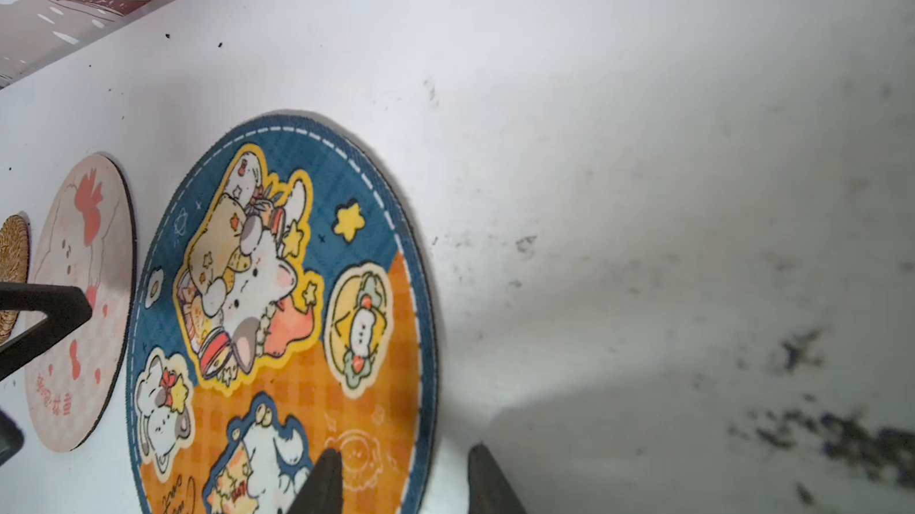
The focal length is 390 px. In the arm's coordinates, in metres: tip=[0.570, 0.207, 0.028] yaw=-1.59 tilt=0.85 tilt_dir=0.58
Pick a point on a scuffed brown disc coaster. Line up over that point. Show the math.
Scuffed brown disc coaster: pixel (7, 267)
Going straight down, the gripper lands at: (427, 457)
Error right in the image ≈ -0.421 m
Error up in the image ≈ 0.078 m
Image right, in the arm's axes = (cos(yaw), sin(yaw)) = (cos(-1.59), sin(-1.59)) = (-0.019, -1.000)
Image up, in the arm's axes = (-sin(yaw), cos(yaw)) = (1.000, -0.019)
Move = error right × image right + error up × image up = -0.421 × (-0.019, -1.000) + 0.078 × (1.000, -0.019) = (0.086, 0.420) m
Goal = tip + move = (0.570, 0.207) + (0.086, 0.420) = (0.656, 0.627) m
Length of the move = √(0.086² + 0.420²) = 0.429 m
Lined up already (within 0.02 m)? 0.429 ≥ 0.02, so no
